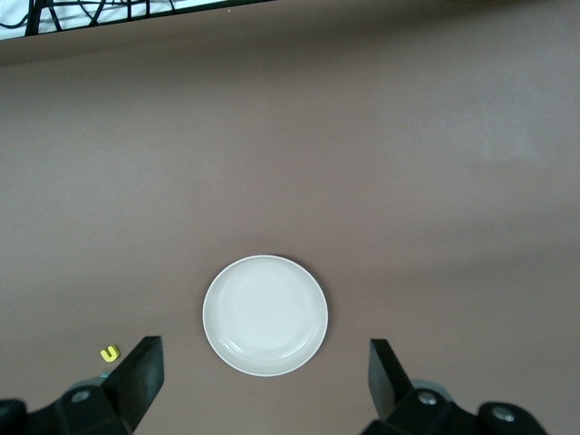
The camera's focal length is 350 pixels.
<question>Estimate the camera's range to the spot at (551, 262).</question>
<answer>Approx. 0.559 metres</answer>
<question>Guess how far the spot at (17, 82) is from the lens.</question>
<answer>Approx. 0.552 metres</answer>
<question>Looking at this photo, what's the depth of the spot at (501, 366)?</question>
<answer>Approx. 0.575 metres</answer>
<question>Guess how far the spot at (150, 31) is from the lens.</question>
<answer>Approx. 0.541 metres</answer>
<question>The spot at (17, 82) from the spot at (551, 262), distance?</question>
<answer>Approx. 0.901 metres</answer>
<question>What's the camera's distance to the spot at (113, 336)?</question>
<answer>Approx. 0.584 metres</answer>
